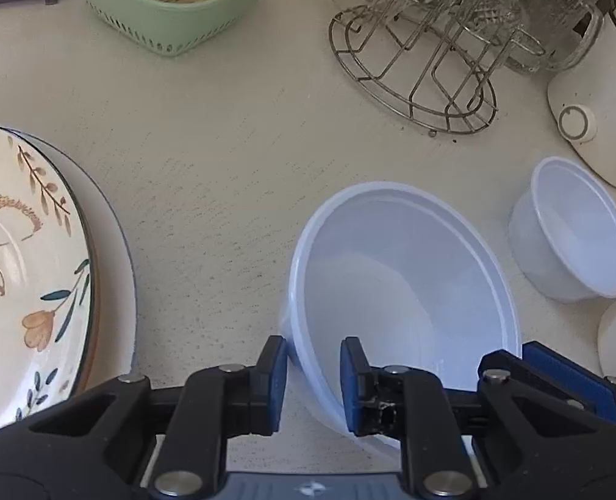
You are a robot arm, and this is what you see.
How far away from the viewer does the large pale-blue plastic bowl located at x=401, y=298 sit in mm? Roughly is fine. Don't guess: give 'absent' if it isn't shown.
221
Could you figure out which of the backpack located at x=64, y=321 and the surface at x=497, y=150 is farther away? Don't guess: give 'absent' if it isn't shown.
absent
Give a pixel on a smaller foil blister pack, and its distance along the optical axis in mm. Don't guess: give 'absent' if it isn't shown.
absent
